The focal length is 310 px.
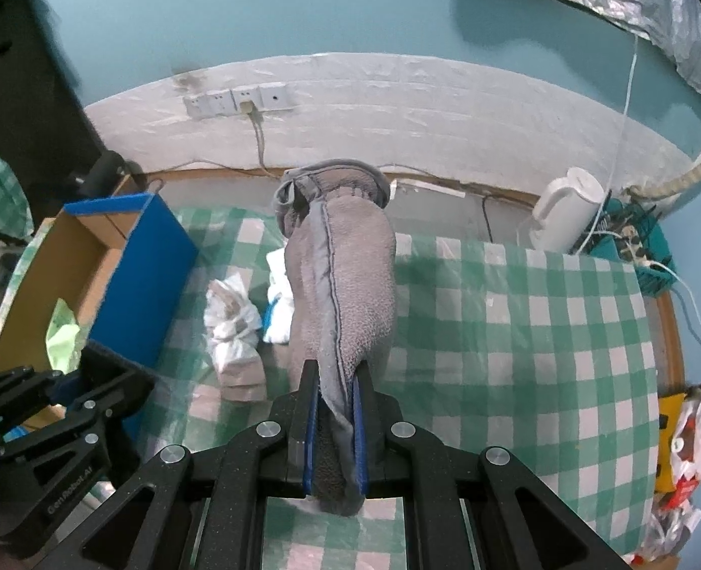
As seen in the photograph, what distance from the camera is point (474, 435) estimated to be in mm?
270

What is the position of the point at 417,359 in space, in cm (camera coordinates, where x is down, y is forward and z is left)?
(7.6, 31.0, -7.0)

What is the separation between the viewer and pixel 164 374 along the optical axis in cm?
28.9

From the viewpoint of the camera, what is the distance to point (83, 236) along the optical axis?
35.4cm

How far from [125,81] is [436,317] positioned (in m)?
1.10

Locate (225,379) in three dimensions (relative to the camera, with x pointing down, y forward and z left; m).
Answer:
(0.085, 0.255, 0.112)

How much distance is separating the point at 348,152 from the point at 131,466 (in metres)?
0.90

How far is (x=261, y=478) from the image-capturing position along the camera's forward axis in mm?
62

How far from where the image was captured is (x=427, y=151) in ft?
2.67

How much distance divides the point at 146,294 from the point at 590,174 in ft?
3.17

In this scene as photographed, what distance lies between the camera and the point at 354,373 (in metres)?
0.11

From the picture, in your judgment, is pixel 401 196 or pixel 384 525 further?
pixel 401 196

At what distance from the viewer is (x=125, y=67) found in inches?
23.07

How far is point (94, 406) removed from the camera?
0.367ft

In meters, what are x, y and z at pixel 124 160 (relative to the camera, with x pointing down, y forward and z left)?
(-0.489, 0.892, 0.859)

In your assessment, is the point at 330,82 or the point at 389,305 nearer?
the point at 389,305

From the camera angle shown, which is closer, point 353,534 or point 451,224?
point 353,534

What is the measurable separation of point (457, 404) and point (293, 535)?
0.21 meters

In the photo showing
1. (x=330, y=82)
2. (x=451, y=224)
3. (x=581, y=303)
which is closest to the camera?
(x=581, y=303)

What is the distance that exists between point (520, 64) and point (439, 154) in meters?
0.37

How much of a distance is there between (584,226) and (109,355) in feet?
3.10

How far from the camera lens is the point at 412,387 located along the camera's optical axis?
0.30 meters

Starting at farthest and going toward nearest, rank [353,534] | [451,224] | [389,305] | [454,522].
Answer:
[451,224] → [353,534] → [389,305] → [454,522]
